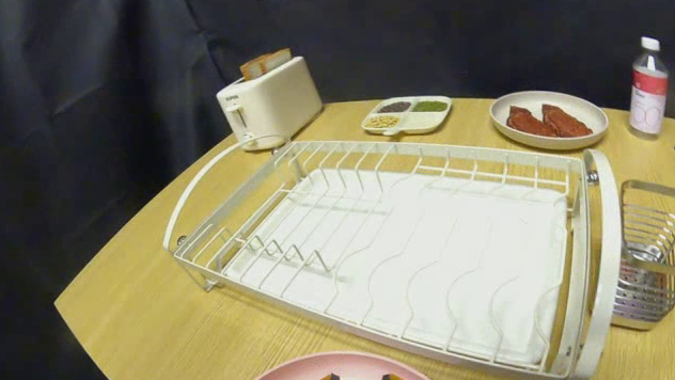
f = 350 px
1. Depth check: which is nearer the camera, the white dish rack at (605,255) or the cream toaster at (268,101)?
It looks like the white dish rack is nearer.
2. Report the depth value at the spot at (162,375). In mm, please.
That's 279 mm.
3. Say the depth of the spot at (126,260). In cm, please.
Roughly 50.6 cm.
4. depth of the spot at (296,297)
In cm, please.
Roughly 32.3 cm from the viewpoint.
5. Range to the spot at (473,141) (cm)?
I'd estimate 49.3 cm.
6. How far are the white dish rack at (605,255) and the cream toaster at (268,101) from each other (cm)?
That's roughly 58.8 cm.
